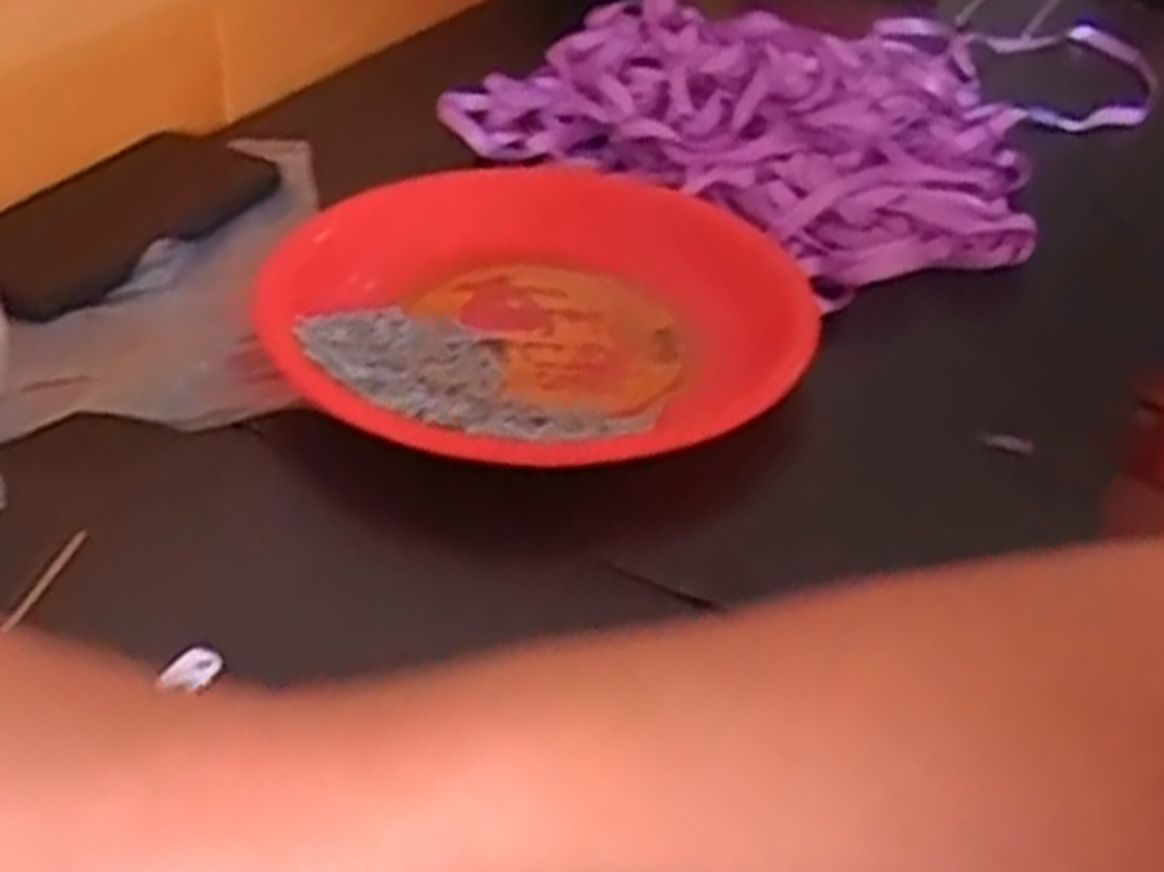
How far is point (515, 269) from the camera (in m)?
0.579
